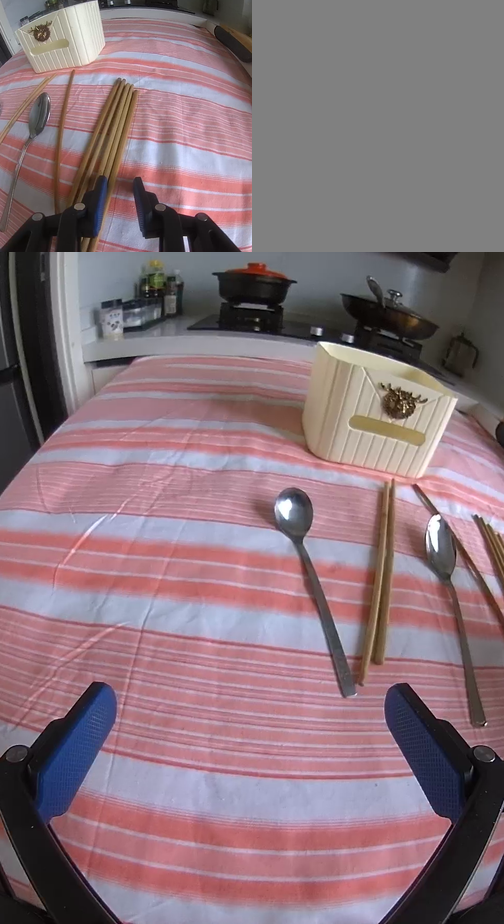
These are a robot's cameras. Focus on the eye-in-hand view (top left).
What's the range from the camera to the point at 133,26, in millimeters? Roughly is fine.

Approx. 396 millimeters

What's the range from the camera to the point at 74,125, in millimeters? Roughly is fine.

Approx. 166 millimeters

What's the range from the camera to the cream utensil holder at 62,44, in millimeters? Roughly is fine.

Approx. 206 millimeters

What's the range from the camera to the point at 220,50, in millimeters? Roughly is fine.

Approx. 301 millimeters

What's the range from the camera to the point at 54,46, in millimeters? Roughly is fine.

Approx. 207 millimeters

